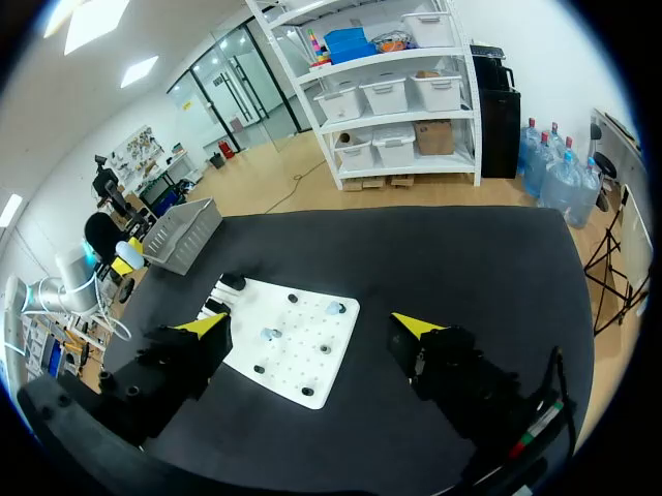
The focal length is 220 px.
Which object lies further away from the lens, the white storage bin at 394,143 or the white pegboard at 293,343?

The white storage bin.

